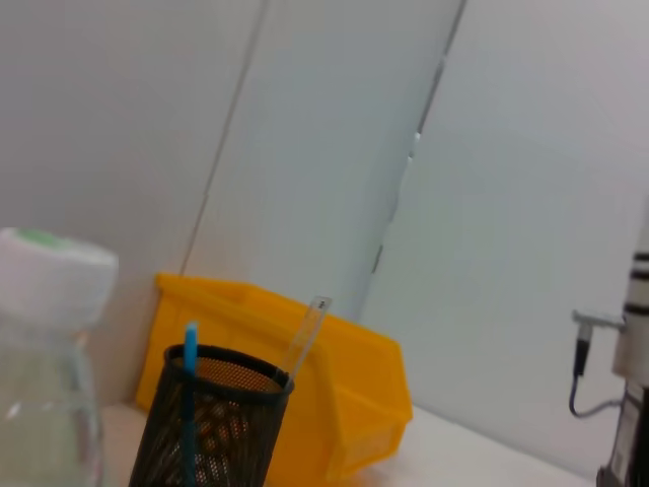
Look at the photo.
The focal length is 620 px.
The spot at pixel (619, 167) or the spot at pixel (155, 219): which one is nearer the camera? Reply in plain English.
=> The spot at pixel (155, 219) is nearer the lens.
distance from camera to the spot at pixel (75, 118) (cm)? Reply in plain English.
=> Close to 43.2 cm.
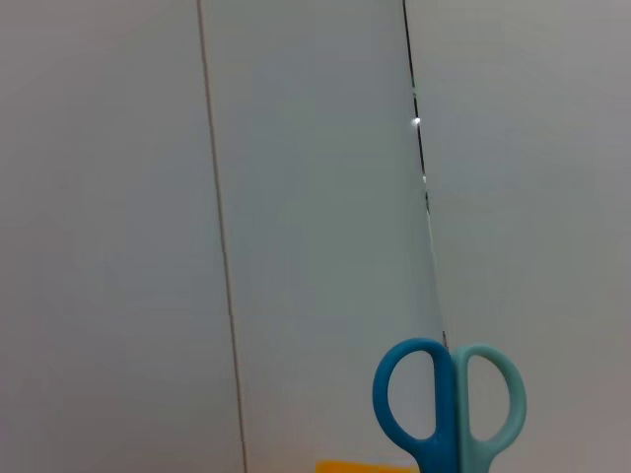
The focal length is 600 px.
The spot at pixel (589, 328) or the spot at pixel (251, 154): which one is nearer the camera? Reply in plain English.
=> The spot at pixel (251, 154) is nearer the lens.
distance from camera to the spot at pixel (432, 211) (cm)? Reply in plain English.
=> Close to 81.2 cm.
